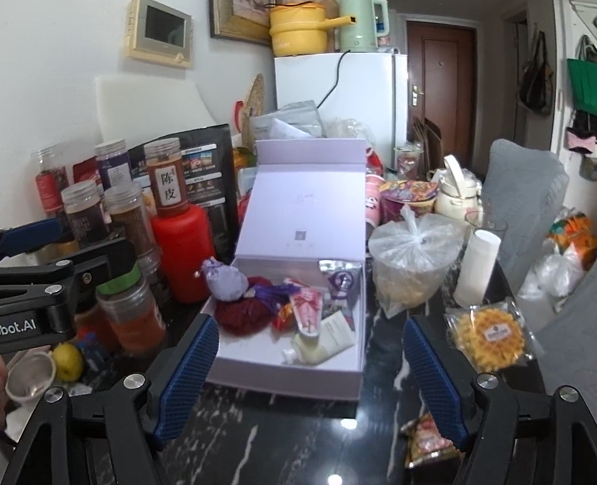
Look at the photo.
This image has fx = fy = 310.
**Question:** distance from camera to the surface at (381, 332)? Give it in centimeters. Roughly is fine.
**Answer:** About 43 cm.

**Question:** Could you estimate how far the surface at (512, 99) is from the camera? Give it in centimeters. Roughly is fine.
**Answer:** About 232 cm.

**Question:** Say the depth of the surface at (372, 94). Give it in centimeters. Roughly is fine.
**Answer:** About 102 cm.

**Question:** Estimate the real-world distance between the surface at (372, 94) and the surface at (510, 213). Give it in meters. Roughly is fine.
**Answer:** About 0.65 m.

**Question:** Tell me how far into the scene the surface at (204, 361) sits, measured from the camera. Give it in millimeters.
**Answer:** About 97 mm.

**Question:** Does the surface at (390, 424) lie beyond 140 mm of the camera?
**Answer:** Yep.

